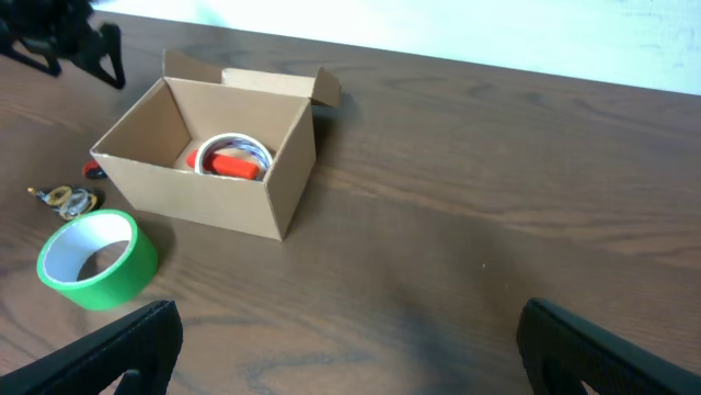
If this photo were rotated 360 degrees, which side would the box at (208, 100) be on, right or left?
left
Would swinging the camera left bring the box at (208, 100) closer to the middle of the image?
yes
